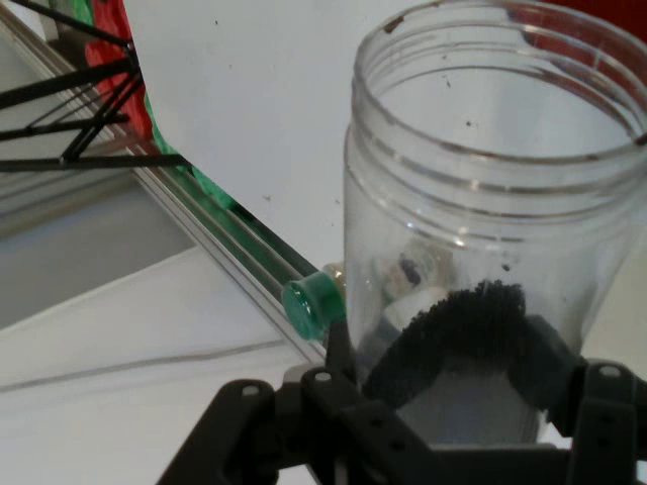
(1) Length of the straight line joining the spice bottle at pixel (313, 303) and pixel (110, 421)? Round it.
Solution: 0.48 m.
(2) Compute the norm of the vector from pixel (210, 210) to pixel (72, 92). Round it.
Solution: 0.60 m.
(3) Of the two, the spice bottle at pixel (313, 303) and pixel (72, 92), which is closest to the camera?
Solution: The spice bottle at pixel (313, 303).
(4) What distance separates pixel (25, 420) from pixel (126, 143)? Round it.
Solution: 0.55 m.
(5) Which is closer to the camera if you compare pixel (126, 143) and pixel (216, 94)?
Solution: Pixel (216, 94).
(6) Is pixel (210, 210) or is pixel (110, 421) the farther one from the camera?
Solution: Pixel (210, 210).
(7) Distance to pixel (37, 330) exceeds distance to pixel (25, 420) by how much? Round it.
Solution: 0.12 m.
